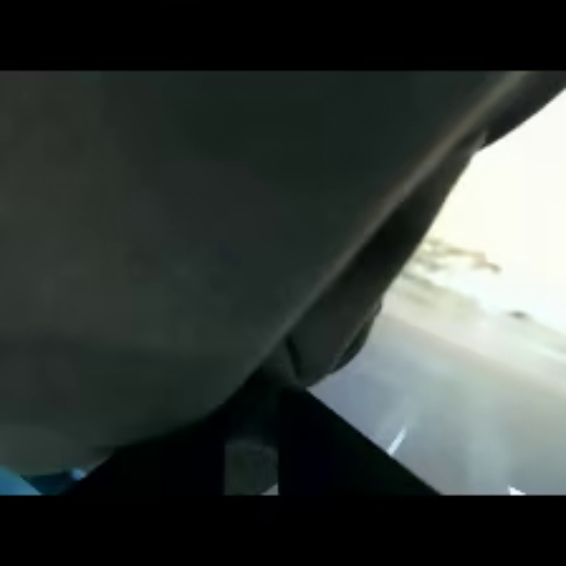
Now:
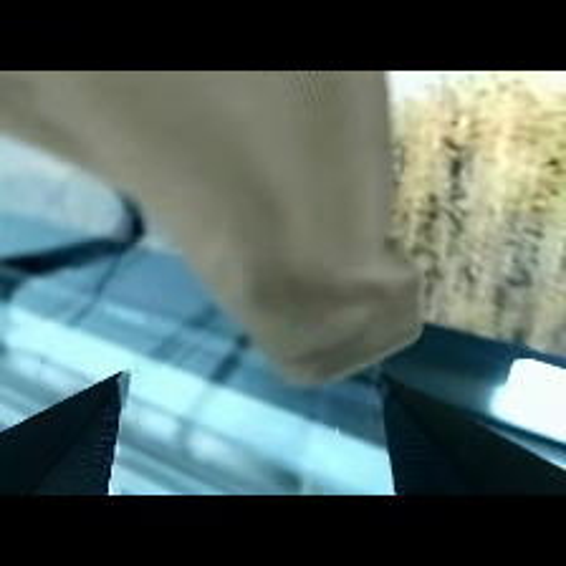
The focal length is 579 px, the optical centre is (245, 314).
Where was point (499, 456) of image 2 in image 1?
on the gripper
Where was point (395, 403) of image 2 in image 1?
on the gripper
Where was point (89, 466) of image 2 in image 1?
on the gripper
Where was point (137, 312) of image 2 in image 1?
out of view
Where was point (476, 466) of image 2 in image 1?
on the gripper
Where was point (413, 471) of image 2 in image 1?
on the gripper
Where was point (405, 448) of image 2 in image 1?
on the gripper
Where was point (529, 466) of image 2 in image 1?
on the gripper
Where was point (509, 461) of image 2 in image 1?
on the gripper
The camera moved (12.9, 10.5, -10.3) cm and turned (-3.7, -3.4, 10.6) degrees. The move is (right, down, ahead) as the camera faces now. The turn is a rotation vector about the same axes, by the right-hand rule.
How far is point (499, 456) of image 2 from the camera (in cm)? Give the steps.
Match in image 1: it moves with the camera, so can't triangulate
Depth ≈ 14.8 cm
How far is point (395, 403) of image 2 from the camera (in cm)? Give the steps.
Match in image 1: it moves with the camera, so can't triangulate
Depth ≈ 18.0 cm
